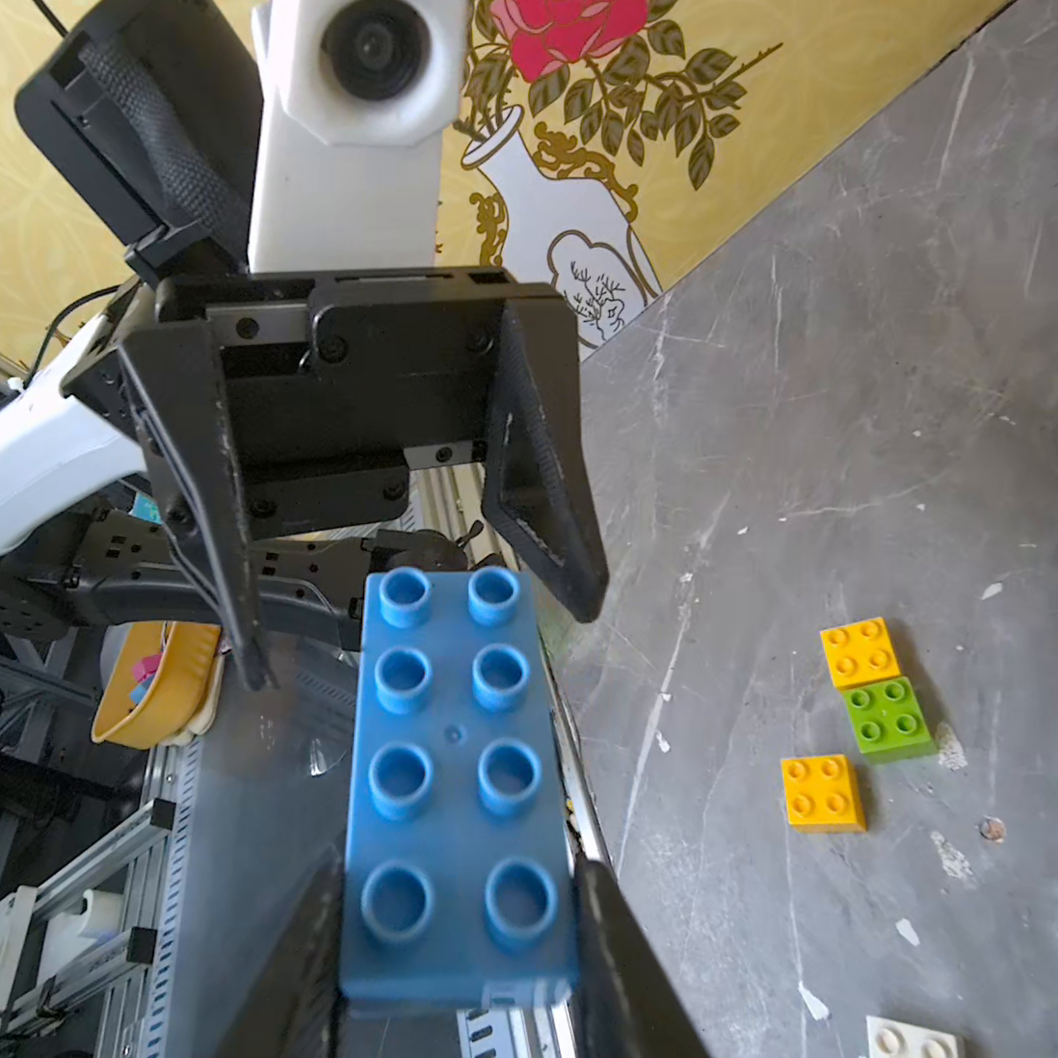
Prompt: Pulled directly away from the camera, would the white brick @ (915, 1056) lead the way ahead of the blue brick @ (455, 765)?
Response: yes

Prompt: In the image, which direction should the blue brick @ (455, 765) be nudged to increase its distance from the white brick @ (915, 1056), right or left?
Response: left

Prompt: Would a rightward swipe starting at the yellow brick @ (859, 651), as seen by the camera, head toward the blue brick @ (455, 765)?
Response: no

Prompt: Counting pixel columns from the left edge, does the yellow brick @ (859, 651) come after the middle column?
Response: yes

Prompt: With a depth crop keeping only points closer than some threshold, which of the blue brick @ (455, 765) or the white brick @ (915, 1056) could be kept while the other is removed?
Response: the blue brick

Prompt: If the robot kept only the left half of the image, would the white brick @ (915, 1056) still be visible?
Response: no

